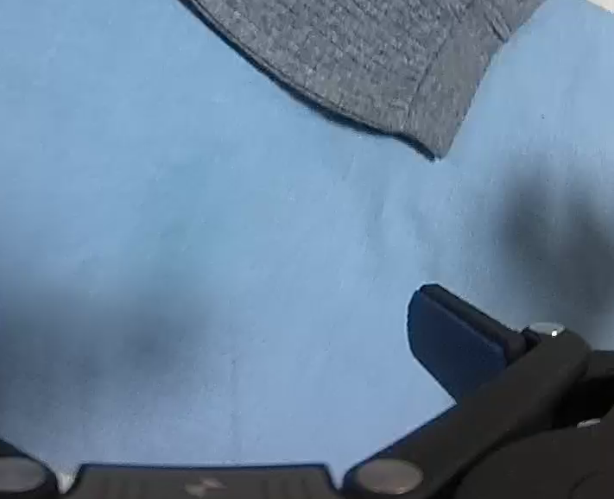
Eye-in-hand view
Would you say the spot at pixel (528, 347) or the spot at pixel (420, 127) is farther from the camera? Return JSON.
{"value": "spot at pixel (420, 127)"}
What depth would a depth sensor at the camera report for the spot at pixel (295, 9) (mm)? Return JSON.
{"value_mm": 280}
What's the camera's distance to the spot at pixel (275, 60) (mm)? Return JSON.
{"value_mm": 276}
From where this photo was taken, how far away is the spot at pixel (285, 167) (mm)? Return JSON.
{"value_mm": 283}
